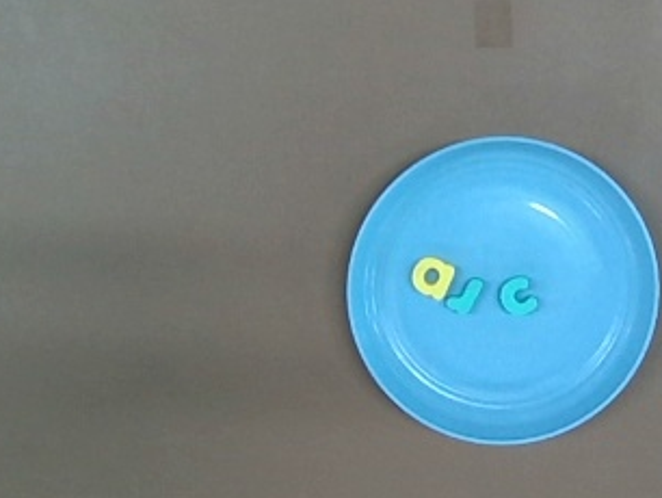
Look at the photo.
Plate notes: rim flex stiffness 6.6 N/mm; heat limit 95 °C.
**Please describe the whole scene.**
A round blue plate sits on a plain brownish-grey surface, toward the right of the view. Three small toy letters lie on it, one yellow and two teal. The left part of the surface is empty.

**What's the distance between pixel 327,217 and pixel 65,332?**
It's about 19.3 centimetres.

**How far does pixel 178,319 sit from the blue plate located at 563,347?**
Just about 25.6 centimetres.

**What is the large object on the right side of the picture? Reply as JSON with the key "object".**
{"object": "plate"}

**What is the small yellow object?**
It is a toy letter that looks like a lowercase "a".

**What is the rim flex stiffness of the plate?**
6.6 N/mm

